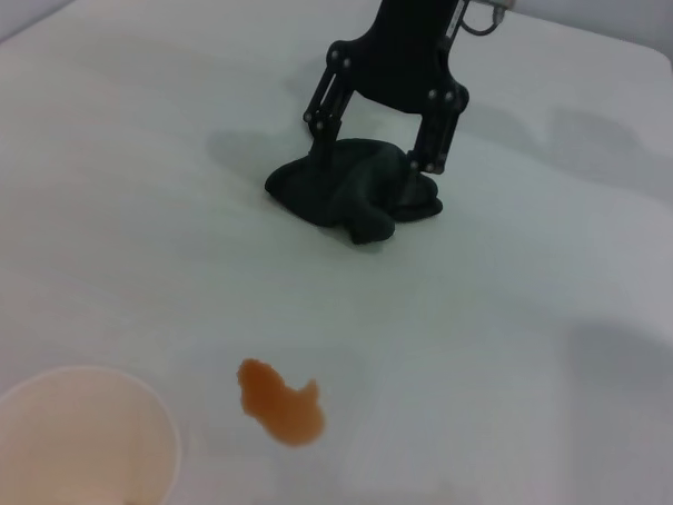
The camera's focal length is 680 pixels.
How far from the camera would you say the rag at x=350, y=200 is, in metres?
Looks like 0.448 metres.
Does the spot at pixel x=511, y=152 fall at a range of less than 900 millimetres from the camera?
Yes.
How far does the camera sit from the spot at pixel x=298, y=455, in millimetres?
331 millimetres from the camera.
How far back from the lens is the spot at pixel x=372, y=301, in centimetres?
41.7 centimetres.
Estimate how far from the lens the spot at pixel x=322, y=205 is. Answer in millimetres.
The camera is 457 millimetres from the spot at pixel x=322, y=205.
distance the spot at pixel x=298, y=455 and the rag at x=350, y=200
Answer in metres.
Roughly 0.179 metres.
